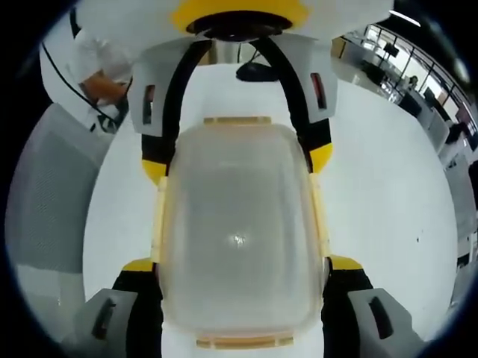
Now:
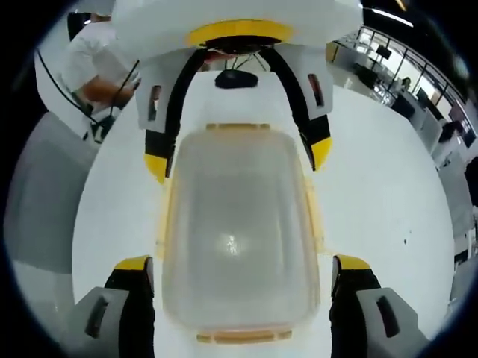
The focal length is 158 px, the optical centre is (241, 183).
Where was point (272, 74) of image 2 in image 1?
hidden
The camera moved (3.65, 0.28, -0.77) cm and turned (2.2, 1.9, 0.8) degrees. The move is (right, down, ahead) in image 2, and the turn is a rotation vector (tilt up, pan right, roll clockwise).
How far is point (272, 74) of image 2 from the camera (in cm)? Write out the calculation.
In image 1: hidden, so can't triangulate
Depth ≈ 37.6 cm
